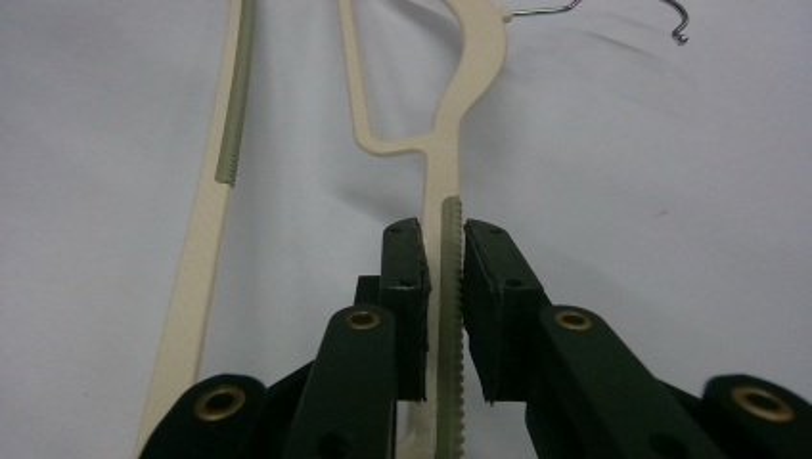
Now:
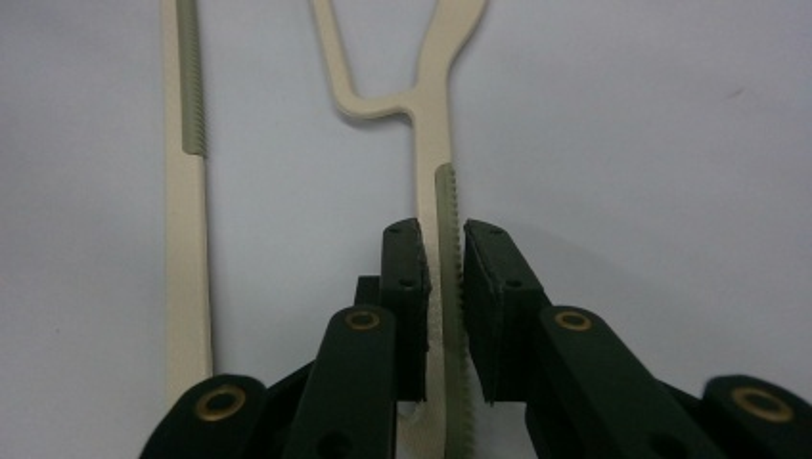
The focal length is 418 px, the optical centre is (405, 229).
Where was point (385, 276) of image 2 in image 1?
on the gripper
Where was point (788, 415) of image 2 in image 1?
on the gripper
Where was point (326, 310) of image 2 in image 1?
hidden
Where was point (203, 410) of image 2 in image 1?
on the gripper
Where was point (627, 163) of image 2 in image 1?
[572, 265]
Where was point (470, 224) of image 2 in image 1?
on the gripper
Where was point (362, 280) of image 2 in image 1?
on the gripper
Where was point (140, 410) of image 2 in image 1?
out of view
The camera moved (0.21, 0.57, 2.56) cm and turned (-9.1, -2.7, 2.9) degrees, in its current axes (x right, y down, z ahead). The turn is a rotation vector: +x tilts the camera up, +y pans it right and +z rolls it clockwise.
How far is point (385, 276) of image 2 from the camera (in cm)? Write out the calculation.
Same point in image 1: it moves with the camera, so can't triangulate
Depth ≈ 7.7 cm
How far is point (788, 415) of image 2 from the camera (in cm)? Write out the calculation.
Same point in image 1: it moves with the camera, so can't triangulate
Depth ≈ 5.1 cm
